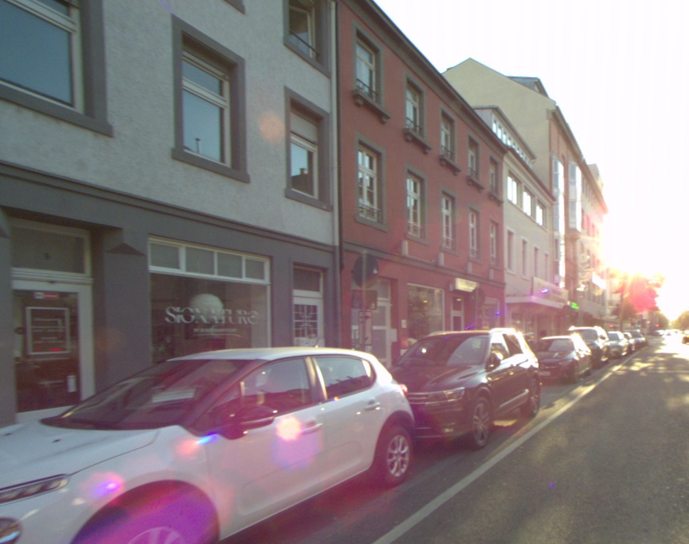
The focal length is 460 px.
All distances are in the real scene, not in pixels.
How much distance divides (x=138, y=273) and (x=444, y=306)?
10092 millimetres

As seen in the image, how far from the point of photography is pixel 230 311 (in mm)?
10437

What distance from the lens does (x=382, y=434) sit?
14.0 feet

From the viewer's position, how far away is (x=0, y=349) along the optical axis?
624 centimetres

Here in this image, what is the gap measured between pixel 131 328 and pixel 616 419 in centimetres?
833

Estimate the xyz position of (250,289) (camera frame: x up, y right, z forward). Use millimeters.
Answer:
(-361, -1616, 9029)

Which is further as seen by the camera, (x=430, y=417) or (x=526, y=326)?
(x=526, y=326)

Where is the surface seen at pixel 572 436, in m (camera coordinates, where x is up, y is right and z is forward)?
(-2.60, 3.66, 6.50)

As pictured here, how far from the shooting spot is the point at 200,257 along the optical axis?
833 centimetres

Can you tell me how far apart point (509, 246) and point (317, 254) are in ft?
46.9

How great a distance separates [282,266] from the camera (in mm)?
9609

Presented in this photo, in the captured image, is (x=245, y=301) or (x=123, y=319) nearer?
(x=123, y=319)

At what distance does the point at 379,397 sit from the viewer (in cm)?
459

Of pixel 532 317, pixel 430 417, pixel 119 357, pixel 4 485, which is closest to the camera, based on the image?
pixel 4 485

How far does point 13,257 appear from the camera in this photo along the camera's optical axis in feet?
22.7

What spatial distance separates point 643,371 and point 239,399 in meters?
17.8

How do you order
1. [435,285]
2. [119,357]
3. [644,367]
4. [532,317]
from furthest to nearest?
[532,317], [644,367], [435,285], [119,357]

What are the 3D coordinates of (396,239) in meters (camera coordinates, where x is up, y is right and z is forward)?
(0.90, 1.57, 13.08)

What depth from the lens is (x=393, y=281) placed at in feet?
42.1

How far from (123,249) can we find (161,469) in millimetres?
5149

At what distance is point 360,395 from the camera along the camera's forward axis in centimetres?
444

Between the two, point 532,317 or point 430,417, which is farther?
point 532,317

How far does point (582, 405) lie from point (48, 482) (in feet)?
32.0
